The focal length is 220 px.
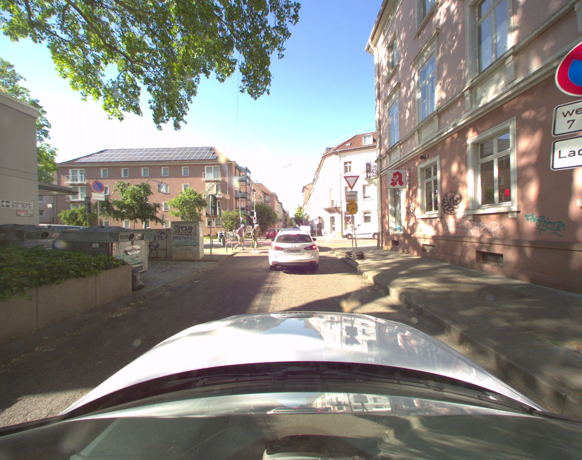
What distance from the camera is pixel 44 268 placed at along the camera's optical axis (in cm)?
368

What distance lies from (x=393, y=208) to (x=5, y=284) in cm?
1268

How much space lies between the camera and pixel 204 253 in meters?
12.2

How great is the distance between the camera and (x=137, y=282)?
5612mm

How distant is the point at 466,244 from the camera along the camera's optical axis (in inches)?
249

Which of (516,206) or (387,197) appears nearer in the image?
(516,206)

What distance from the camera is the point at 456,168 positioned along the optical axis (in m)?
6.72

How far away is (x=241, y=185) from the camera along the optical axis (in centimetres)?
3962

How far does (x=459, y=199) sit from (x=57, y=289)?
32.0 ft

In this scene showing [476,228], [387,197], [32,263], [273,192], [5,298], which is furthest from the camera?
[273,192]

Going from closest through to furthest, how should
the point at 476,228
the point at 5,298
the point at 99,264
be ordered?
the point at 5,298 → the point at 99,264 → the point at 476,228

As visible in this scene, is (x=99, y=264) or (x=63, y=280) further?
(x=99, y=264)

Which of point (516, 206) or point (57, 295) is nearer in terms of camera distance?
point (57, 295)

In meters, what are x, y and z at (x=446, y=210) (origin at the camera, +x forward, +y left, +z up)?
(7.19, -5.01, 0.59)

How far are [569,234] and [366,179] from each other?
33.1ft

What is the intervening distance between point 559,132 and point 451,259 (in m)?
5.38

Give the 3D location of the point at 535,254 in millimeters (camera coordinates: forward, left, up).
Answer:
(4514, -4987, -522)

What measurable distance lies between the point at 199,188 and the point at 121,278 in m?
33.1

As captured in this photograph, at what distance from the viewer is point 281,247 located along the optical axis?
7348mm

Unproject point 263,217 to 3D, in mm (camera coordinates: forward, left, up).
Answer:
(43955, 6278, 2150)

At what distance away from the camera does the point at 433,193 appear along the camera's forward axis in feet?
26.8

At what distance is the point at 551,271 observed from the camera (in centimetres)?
424

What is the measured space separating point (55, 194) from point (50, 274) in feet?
43.7
